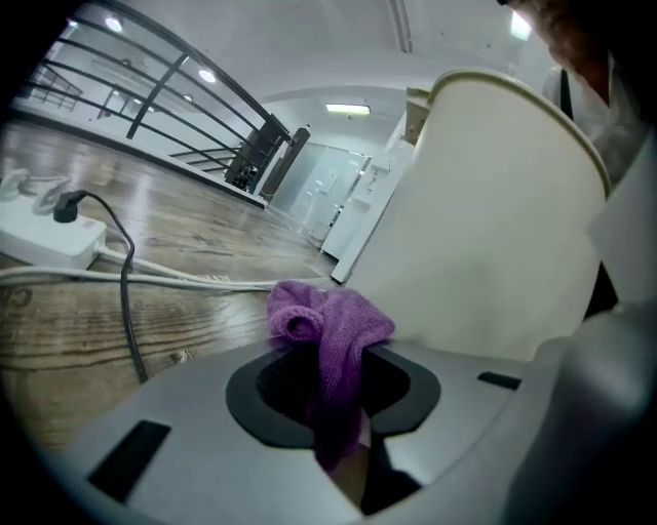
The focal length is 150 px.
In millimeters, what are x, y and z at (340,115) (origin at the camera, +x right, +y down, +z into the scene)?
(275, -3592, 3125)

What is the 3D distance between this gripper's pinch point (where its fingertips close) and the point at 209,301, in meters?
0.167

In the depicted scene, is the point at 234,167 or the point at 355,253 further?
the point at 234,167

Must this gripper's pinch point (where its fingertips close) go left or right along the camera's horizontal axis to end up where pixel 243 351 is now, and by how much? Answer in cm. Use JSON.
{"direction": "left", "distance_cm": 5.4}

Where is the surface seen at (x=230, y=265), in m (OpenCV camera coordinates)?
(-0.195, 0.016, 0.276)

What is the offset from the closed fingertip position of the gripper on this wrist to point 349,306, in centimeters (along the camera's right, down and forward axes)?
(0.5, -2.0, -0.9)

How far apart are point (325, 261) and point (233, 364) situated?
828mm

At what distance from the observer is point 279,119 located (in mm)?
3452

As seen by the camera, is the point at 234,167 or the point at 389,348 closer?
the point at 389,348

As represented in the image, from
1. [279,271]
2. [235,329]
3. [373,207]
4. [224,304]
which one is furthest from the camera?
[373,207]

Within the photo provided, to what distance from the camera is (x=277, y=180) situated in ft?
6.433

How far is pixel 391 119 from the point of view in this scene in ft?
8.344

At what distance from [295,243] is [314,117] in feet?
15.257

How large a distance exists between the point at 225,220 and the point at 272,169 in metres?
1.741

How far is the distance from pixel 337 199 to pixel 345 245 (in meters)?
2.955

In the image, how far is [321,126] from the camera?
11.927 ft

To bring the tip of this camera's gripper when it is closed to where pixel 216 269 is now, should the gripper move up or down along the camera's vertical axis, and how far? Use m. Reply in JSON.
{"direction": "up", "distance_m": 0.032}

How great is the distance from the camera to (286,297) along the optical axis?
11.8cm

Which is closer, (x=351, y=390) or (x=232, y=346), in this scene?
(x=351, y=390)

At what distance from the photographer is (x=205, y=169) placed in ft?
7.135

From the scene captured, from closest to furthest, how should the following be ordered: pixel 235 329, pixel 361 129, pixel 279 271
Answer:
pixel 235 329, pixel 279 271, pixel 361 129

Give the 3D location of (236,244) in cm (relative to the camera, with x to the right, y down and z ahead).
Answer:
(-25.1, -3.4, 38.5)

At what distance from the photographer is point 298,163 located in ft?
13.778

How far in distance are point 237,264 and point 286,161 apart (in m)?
2.104

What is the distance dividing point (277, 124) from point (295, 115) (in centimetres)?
336.8

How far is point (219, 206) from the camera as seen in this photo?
67.1 cm

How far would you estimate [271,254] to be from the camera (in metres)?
0.478
